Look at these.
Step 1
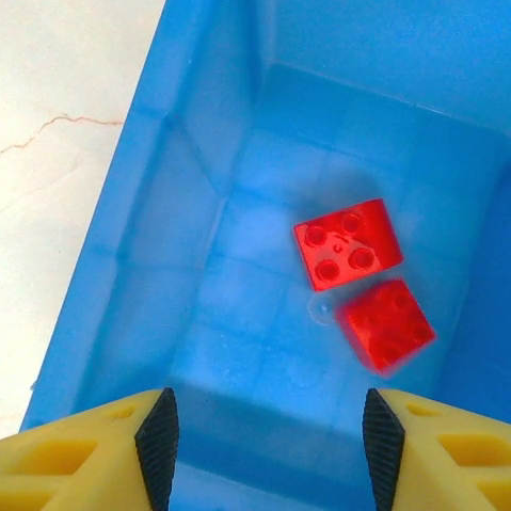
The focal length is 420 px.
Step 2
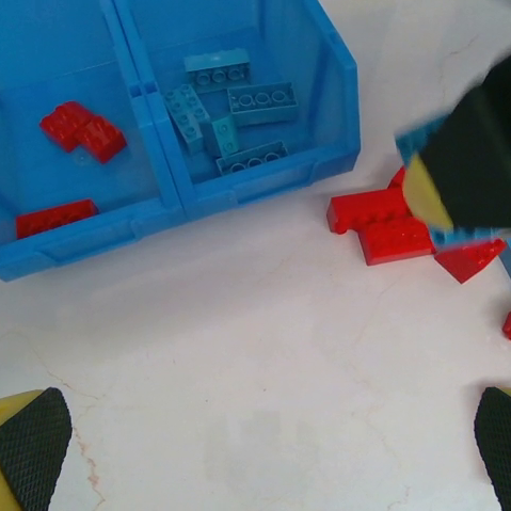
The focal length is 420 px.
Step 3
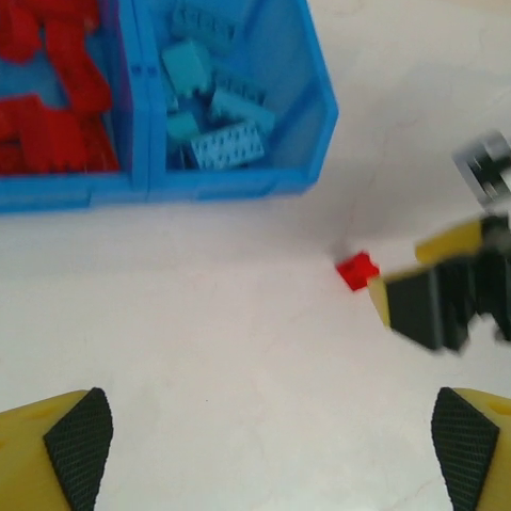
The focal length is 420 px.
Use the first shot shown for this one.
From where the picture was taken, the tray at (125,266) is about 4.0 inches away.
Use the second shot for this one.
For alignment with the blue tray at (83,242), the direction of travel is left.
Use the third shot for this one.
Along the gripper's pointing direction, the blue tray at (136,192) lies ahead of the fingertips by 9.4 inches.
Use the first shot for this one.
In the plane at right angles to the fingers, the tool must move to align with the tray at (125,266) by 1.4 inches left and 1.0 inches up.
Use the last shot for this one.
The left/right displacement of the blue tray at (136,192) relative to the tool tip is 4.0 inches left.
